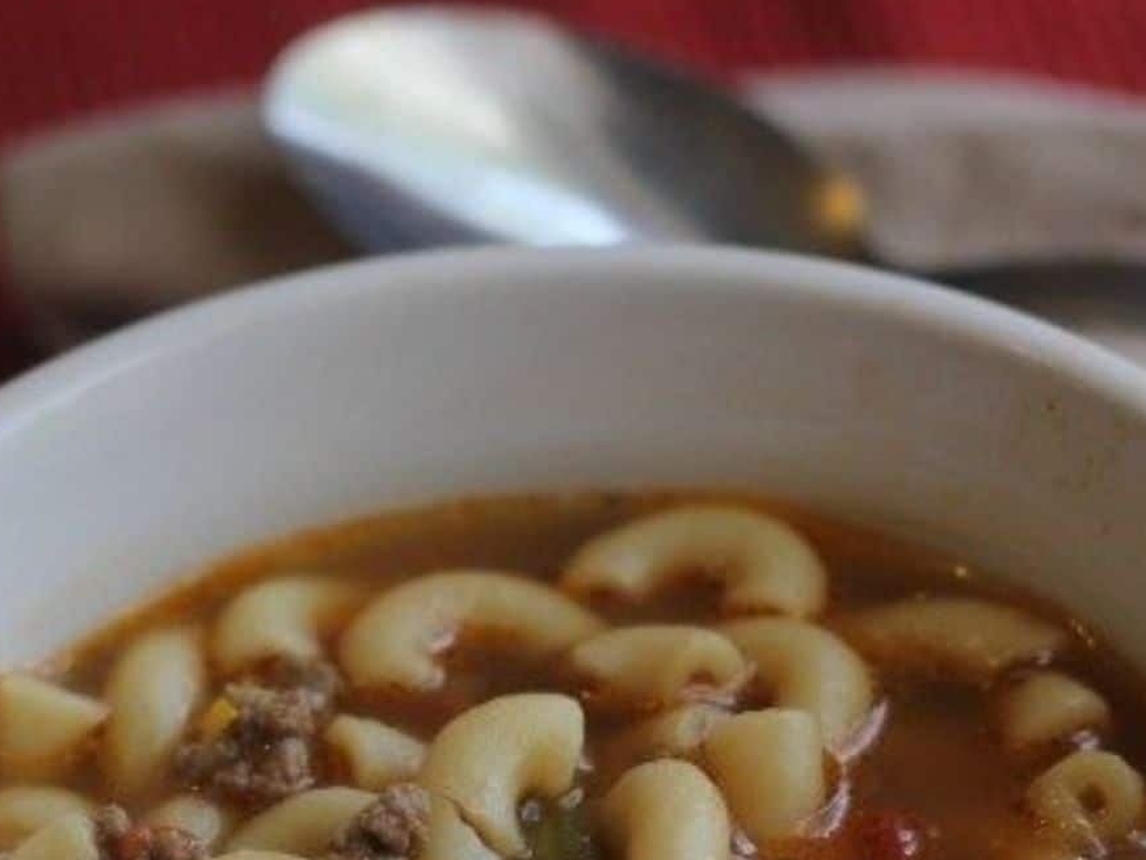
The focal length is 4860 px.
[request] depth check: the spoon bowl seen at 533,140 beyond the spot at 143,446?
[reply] Yes.
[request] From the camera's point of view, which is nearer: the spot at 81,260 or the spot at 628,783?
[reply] The spot at 628,783.
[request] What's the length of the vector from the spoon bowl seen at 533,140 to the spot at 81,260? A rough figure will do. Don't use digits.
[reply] Five centimetres.
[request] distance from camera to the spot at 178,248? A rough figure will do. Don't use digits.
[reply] Fifty-one centimetres.
